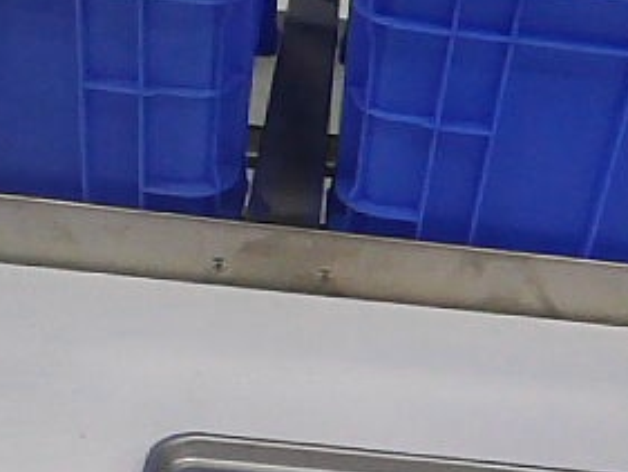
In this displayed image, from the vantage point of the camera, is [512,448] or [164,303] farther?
[164,303]

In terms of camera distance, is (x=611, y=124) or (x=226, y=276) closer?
(x=611, y=124)

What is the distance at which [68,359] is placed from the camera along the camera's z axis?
0.51 metres

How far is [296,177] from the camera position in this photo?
0.63 m

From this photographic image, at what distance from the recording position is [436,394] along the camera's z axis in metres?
0.51

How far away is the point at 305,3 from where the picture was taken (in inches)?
34.17

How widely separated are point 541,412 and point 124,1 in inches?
10.72

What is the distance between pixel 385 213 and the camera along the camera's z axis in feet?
1.91

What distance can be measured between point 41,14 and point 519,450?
299 millimetres

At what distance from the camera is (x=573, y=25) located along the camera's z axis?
51.8 centimetres

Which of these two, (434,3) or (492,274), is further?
(492,274)

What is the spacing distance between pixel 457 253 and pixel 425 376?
3.27 inches

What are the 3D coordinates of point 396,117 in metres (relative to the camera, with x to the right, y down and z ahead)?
(0.041, -0.059, 0.552)

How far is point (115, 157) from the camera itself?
575mm

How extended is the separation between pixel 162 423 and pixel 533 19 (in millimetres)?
251

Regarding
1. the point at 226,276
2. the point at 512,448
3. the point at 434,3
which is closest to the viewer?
the point at 512,448

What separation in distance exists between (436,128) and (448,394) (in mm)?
135

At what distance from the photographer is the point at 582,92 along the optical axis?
53.7cm

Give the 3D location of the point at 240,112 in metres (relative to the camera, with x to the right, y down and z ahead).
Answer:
(-0.038, -0.064, 0.584)

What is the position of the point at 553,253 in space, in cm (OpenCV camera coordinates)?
(12.9, 1.0, 58.8)

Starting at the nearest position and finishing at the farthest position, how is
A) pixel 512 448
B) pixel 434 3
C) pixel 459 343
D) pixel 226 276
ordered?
pixel 512 448 < pixel 434 3 < pixel 459 343 < pixel 226 276

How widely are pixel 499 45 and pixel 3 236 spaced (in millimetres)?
272

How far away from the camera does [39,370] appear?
0.50m
